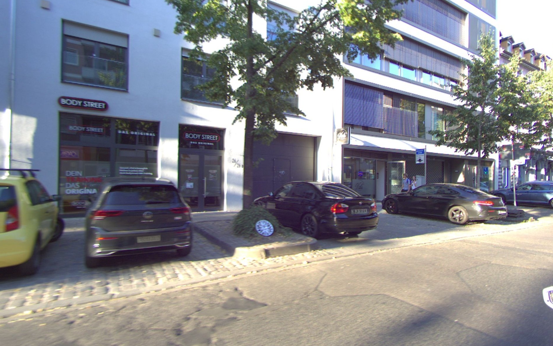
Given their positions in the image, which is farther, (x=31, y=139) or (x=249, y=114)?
(x=31, y=139)

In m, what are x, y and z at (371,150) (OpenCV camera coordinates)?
(5.69, -1.31, 17.34)

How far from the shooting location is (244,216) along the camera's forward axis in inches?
273

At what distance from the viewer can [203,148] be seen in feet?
39.0

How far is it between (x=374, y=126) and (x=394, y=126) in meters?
1.68

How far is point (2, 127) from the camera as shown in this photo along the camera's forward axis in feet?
28.5

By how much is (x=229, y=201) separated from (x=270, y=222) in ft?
18.5

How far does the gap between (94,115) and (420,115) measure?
21645 millimetres

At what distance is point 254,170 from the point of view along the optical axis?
534 inches

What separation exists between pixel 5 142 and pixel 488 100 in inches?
704

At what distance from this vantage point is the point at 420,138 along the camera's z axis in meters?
19.1

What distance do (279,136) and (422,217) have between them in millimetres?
7183

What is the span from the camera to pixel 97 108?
982 cm

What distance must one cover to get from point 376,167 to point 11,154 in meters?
17.7

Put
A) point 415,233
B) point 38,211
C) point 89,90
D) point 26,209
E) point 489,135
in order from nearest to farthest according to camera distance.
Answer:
point 26,209
point 38,211
point 415,233
point 89,90
point 489,135

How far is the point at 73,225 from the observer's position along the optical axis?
809 cm

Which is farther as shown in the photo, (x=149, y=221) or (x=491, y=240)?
(x=491, y=240)

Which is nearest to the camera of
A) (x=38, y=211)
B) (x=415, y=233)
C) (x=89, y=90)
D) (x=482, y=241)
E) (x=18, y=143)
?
(x=38, y=211)

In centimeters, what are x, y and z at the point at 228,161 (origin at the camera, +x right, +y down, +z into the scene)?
(-205, -48, 1235)

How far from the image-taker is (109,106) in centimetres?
1009

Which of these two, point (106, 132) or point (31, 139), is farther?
point (106, 132)

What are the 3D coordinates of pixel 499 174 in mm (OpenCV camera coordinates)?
(20641, 179, 26742)

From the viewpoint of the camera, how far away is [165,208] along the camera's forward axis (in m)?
4.80
